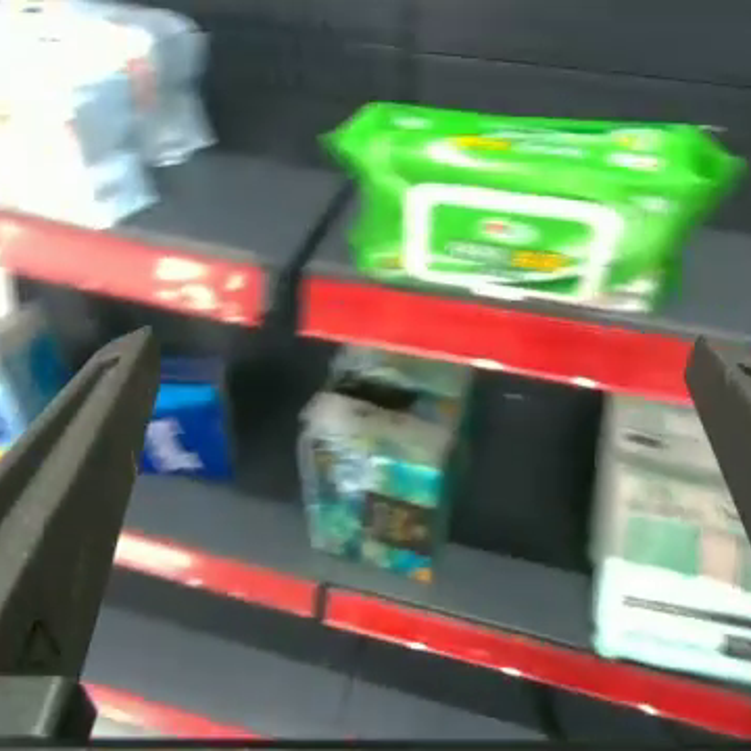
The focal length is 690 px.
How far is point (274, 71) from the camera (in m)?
0.71
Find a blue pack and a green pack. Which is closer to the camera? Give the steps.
Blue pack: at (184, 449), depth ≈ 86.9 cm
Green pack: at (524, 207), depth ≈ 39.6 cm
Compare the depths: 39.6 < 86.9
Closer: green pack
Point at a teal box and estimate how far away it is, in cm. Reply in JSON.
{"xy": [384, 418], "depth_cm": 68.6}
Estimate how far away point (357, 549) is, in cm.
78.3
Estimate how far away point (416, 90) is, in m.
0.69
